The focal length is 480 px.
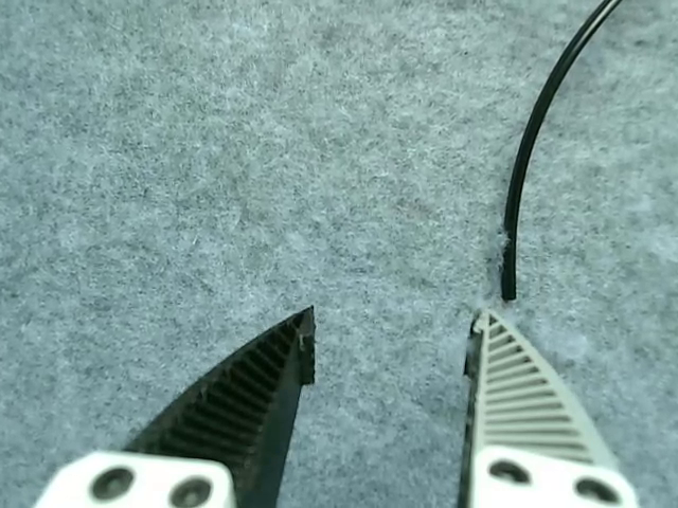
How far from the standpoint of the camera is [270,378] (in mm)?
105

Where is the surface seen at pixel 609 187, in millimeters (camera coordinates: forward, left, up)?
(158, -89, 22)

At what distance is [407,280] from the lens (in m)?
0.160

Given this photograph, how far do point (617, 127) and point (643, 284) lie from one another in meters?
0.052

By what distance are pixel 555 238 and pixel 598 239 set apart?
1.4 cm

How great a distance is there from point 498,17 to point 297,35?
6.8 cm

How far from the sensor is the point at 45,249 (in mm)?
168

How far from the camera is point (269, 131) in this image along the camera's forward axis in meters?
0.165

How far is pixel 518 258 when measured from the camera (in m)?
0.158

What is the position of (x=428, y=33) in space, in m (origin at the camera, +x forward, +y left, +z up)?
(0.163, -0.031, 0.075)

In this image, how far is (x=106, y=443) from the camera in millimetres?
164

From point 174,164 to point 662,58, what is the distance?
0.168 m

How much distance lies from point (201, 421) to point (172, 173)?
0.335 feet

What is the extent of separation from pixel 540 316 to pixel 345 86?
0.101 metres

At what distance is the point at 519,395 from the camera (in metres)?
0.096

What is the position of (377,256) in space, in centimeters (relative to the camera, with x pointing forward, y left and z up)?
(16.1, -1.3, 0.0)

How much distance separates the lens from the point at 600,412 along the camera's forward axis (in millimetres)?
155

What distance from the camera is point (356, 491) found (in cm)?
15.9
